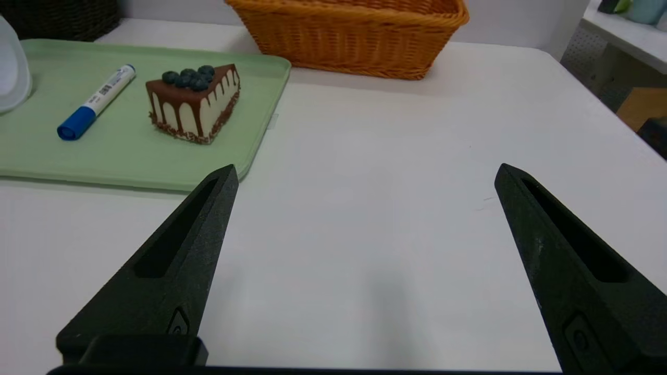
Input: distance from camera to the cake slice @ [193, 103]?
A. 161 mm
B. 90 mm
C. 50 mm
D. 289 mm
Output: D.
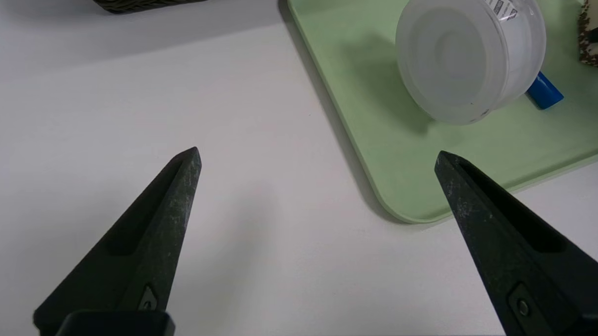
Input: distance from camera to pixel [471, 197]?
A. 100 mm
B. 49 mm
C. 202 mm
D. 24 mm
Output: A.
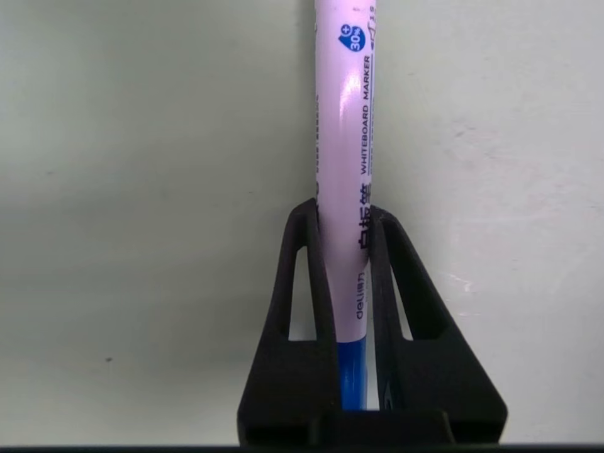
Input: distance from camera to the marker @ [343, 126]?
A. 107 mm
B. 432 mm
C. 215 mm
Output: A.
